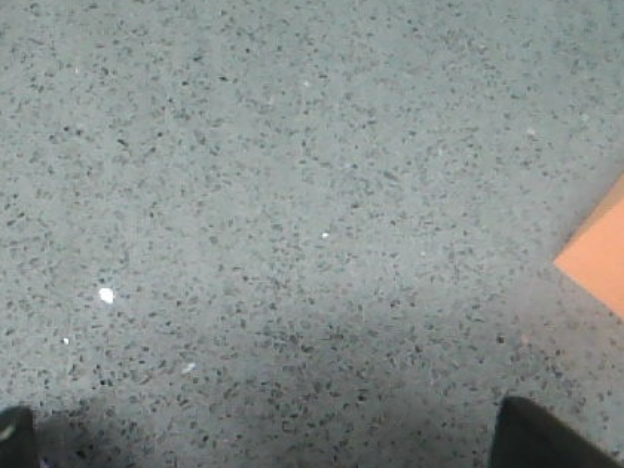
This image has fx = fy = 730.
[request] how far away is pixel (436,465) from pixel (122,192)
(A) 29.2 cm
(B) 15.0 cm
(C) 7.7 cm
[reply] (B)
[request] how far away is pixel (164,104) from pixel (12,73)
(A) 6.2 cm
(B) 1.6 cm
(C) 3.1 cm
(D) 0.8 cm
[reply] (A)
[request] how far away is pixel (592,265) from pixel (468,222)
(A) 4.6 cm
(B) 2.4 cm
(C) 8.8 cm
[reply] (A)
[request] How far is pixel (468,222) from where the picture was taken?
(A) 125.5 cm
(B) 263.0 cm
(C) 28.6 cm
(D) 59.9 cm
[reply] (C)
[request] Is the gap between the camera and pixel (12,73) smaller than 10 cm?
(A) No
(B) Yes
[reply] (A)
